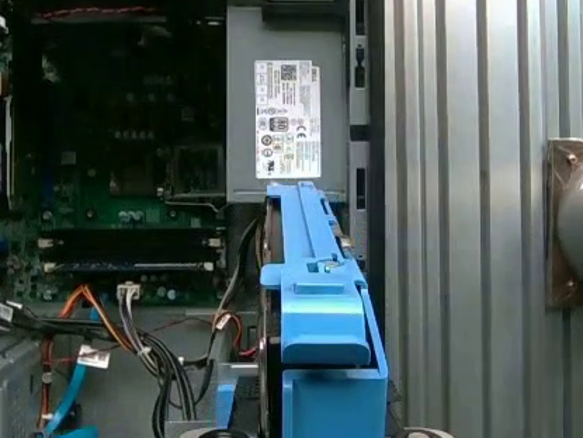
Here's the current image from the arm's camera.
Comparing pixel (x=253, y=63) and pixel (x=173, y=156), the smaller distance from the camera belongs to pixel (x=253, y=63).
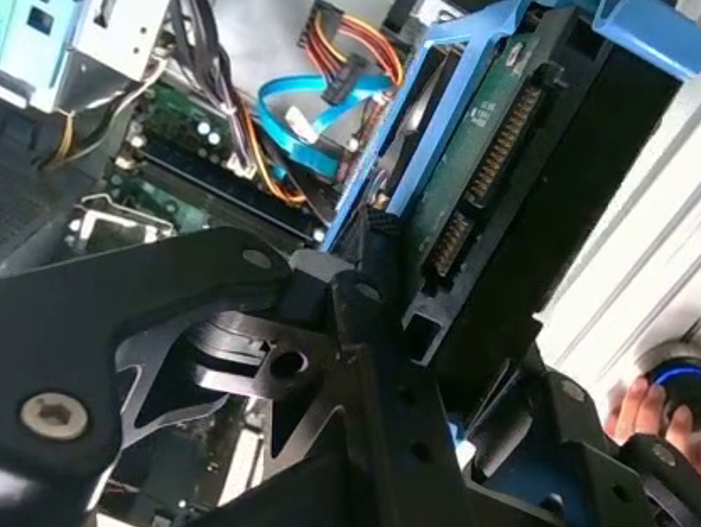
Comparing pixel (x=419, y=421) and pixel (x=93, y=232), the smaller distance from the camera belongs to pixel (x=419, y=421).
